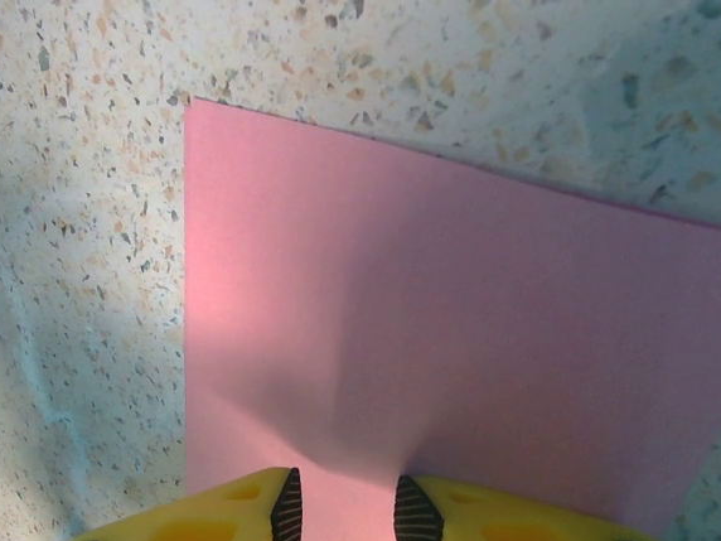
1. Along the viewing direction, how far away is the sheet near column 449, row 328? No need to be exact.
Around 3 in.
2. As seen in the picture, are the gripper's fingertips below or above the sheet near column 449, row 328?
Below.
